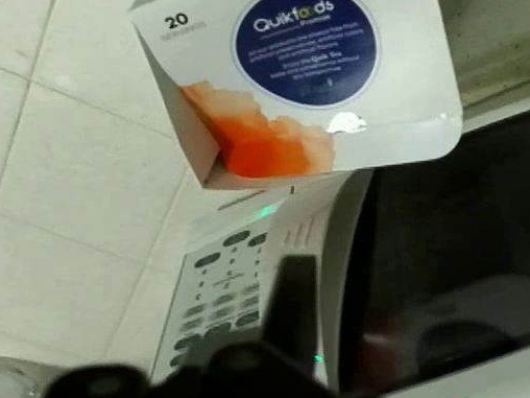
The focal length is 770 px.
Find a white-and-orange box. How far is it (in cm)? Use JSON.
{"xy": [284, 15], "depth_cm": 34.2}
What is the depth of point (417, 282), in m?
0.452
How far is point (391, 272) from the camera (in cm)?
46.3
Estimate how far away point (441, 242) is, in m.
0.479
